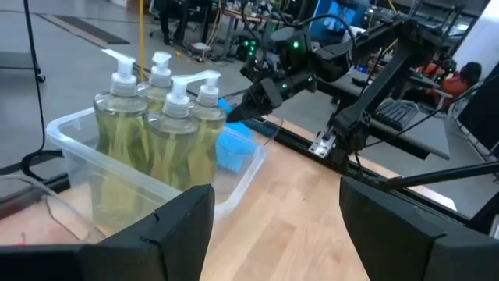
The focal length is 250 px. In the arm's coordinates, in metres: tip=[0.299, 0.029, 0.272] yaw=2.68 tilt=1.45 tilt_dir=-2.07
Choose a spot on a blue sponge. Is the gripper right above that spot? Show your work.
Blue sponge: at (235, 148)
Going straight down, the gripper lands: below the image
Gap right in the image ≈ 0.008 m
Gap up in the image ≈ 0.294 m
Image right, in the arm's axes = (cos(yaw), sin(yaw)) = (cos(2.68), sin(2.68)) = (-0.895, 0.445)
Image up, in the arm's axes = (-sin(yaw), cos(yaw)) = (-0.445, -0.895)
Move = gap right × image right + gap up × image up = 0.008 × (-0.895, 0.445) + 0.294 × (-0.445, -0.895) = (-0.138, -0.260) m
New position = tip + move = (0.299, 0.029) + (-0.138, -0.260) = (0.161, -0.231) m
Length of the move = √((-0.138)² + (-0.260)²) = 0.294 m
Lined up (within 0.02 m)? 0.294 ≥ 0.02, so no
